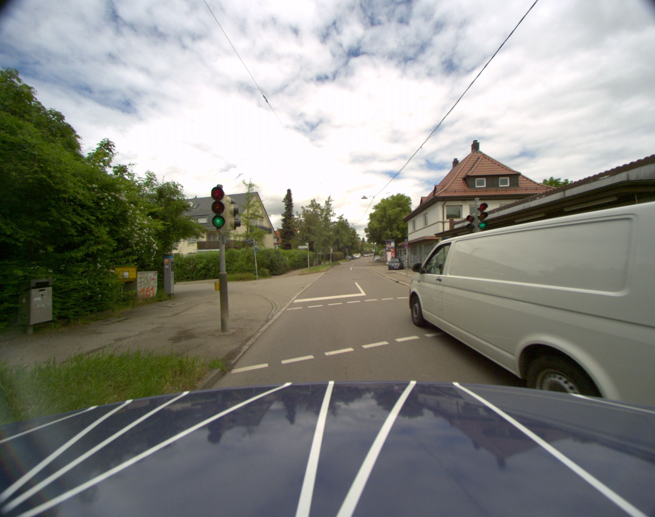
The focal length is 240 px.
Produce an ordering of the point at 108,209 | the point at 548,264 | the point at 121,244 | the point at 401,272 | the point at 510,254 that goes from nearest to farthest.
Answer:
the point at 548,264, the point at 510,254, the point at 108,209, the point at 121,244, the point at 401,272

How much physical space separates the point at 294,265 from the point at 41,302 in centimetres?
2589

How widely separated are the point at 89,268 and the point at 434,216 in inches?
918

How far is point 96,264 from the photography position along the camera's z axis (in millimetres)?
6469

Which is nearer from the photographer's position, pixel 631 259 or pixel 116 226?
pixel 631 259

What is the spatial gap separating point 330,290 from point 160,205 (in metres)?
8.39

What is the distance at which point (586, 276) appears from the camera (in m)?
1.82

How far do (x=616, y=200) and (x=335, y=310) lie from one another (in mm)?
8175

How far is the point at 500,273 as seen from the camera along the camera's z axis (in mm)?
2761

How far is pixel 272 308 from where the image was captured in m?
8.49

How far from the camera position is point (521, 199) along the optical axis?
1995cm

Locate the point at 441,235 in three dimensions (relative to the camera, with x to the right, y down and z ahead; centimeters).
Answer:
(1005, -202, 2110)

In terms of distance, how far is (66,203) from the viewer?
494 centimetres

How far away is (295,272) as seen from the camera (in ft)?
91.0

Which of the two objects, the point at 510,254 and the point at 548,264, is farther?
the point at 510,254

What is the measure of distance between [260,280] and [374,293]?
39.6 feet

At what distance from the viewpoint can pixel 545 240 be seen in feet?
35.7

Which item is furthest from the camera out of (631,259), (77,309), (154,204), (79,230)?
(154,204)

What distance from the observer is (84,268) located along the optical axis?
6290 mm

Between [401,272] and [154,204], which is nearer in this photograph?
[154,204]

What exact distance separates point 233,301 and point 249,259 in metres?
12.3

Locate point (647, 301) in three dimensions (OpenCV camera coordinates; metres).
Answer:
(1.96, 0.26, 1.44)

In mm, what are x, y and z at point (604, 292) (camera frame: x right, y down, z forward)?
(1962, 241, 1668)
